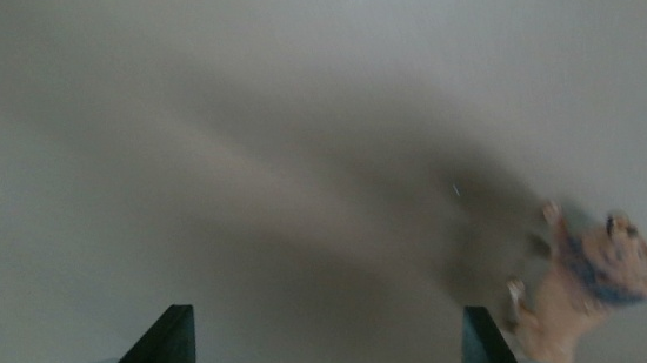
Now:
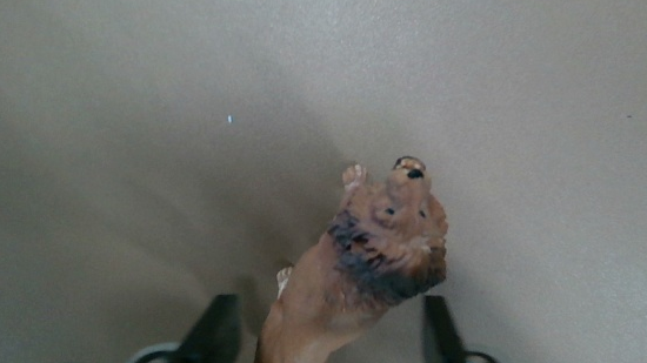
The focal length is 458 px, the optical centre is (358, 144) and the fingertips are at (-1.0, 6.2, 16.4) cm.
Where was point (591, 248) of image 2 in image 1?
out of view
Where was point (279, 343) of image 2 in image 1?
[545, 340]
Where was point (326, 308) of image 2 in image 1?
[577, 316]
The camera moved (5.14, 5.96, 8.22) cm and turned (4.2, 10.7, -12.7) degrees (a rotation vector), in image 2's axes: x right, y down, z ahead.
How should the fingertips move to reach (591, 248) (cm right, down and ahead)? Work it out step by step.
In image 1: out of view, so can't triangulate
Depth ≈ 19.5 cm
Right of the camera = (x − centre x) × depth ÷ focal length = (591 − 358) × 19.5 ÷ 458 = 9.9 cm
Down from the camera = (y − centre y) × depth ÷ focal length = (248 − 144) × 19.5 ÷ 458 = 4.4 cm
From the fingertips = (right, down, depth) − fingertips = (9.9, 4.4, 19.5) − (-1.0, 6.2, 16.4) = (10.9, -1.8, 3.1) cm
If I closed now, would that point be between the fingertips? no
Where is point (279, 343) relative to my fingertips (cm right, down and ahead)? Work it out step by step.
In image 1: (545, 340)
Lens distortion: small
Without the rotation = (545, 340) rotated by (-4.2, -10.7, 12.7) degrees = (407, 397)
Disparity in x = 407 − 279 = 128 px
Pixels from centre = 407 − 358 = 49 px
Depth = (focal length × move right − pixels from centre × move ahead) ÷ disparity = (458 × 5.14 − 49 × 8.22) ÷ 128 = (2354.12 − 402.78) ÷ 128 = 1951.34 ÷ 128 = 15.2 cm
Right of the camera = (x − centre x) × depth ÷ focal length = (279 − 358) × 15.2 ÷ 458 = -2.6 cm
Down from the camera = (y − centre y) × depth ÷ focal length = (343 − 144) × 15.2 ÷ 458 = 6.6 cm
From the fingertips = (right, down, depth) − fingertips = (-2.6, 6.6, 15.2) − (-1.0, 6.2, 16.4) = (-1.6, 0.4, -1.2) cm
If I closed now, would that point be between the fingertips? yes
